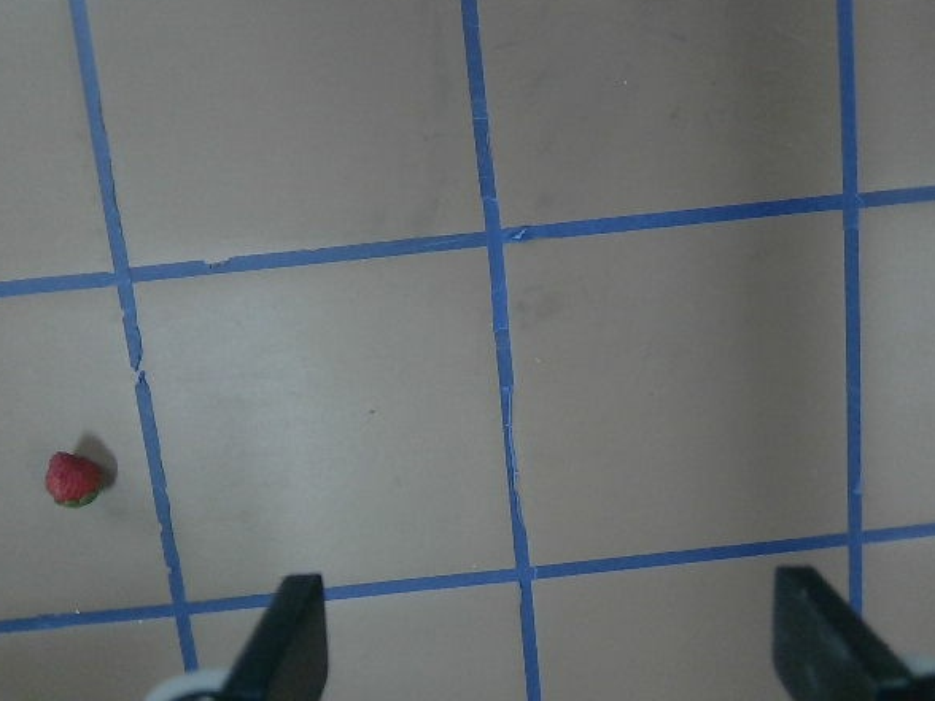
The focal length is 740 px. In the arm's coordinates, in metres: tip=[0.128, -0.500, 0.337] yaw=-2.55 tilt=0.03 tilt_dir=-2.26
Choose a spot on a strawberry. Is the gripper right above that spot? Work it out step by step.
Strawberry: pixel (75, 479)
Spot straight below the gripper: (498, 359)
Offset right in the image ≈ -0.276 m
Offset up in the image ≈ -0.069 m
Image right, in the arm's axes = (cos(yaw), sin(yaw)) = (cos(-2.55), sin(-2.55)) = (-0.830, -0.558)
Image up, in the arm's axes = (-sin(yaw), cos(yaw)) = (0.558, -0.830)
Move = offset right · image right + offset up · image up = -0.276 · (-0.830, -0.558) + (-0.069) · (0.558, -0.830) = (0.191, 0.211) m
Target = tip + move = (0.128, -0.500) + (0.191, 0.211) = (0.319, -0.289) m
Distance to move = √(0.191² + 0.211²) = 0.285 m
Lined up (within 0.02 m)? 0.285 ≥ 0.02, so no
